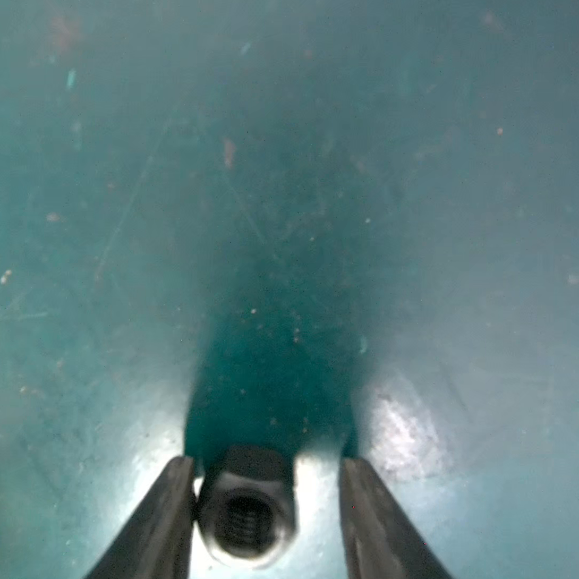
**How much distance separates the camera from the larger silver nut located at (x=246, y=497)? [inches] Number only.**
3.4

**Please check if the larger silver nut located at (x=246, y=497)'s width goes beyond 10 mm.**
Yes

